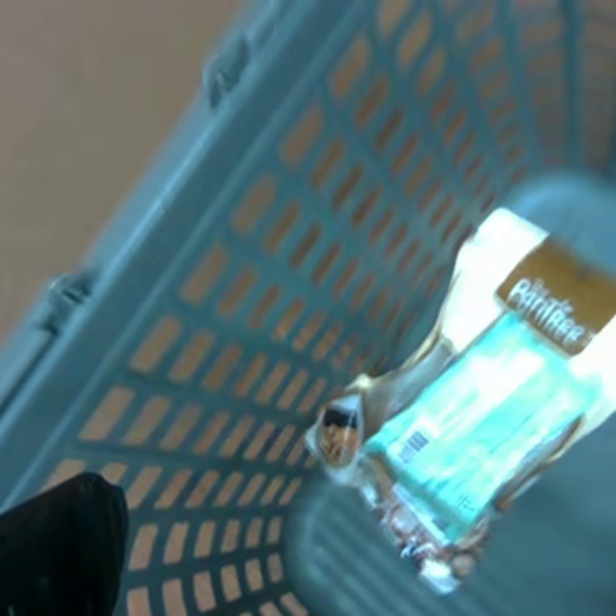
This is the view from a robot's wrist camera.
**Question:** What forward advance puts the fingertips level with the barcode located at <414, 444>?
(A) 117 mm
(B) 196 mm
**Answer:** (B)

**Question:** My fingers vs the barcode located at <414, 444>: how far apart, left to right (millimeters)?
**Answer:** 18 mm right.

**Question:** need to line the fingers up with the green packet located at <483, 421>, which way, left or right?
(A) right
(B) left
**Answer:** (A)

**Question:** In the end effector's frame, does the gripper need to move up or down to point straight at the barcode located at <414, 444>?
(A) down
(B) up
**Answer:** (A)

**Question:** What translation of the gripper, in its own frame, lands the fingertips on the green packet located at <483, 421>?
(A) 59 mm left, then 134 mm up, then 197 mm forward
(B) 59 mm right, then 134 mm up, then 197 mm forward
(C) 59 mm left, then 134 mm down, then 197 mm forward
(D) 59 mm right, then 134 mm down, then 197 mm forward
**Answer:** (D)

